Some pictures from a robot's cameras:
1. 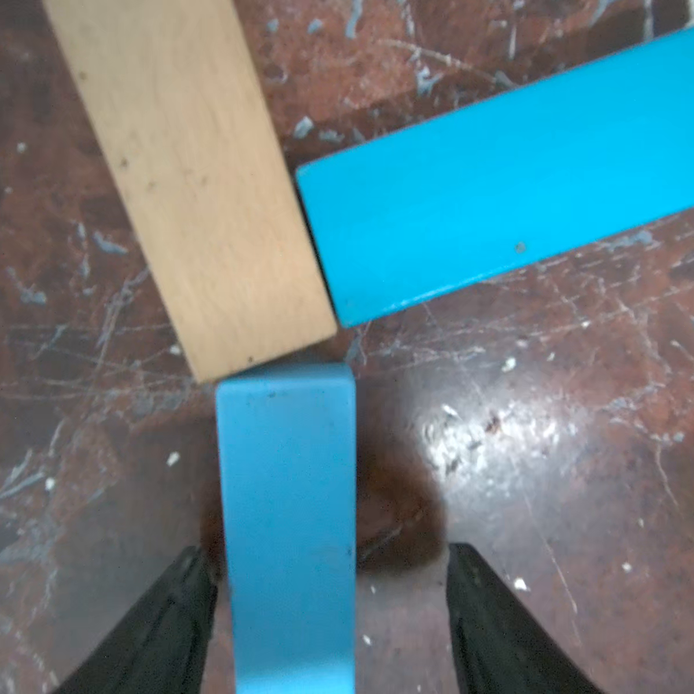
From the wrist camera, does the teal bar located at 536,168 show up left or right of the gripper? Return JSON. {"value": "right"}
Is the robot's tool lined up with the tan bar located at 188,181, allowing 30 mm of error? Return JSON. {"value": false}
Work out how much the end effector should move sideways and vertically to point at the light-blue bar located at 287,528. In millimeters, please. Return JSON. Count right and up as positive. {"right_mm": -8, "up_mm": 17}
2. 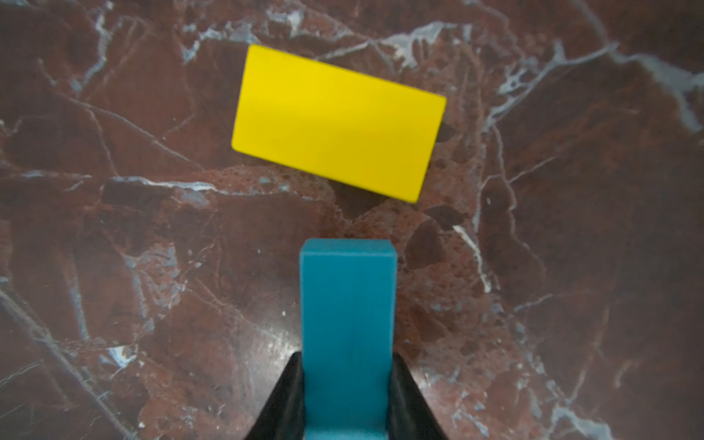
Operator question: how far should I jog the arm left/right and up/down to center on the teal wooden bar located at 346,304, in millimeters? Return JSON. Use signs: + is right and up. {"right_mm": 0, "up_mm": 32}
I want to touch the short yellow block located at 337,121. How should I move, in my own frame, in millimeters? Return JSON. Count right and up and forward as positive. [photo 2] {"right_mm": -3, "up_mm": 79, "forward_mm": 15}
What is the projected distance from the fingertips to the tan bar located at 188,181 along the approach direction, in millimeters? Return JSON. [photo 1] {"value_mm": 13}
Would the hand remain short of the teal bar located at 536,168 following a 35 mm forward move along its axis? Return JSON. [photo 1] {"value": false}
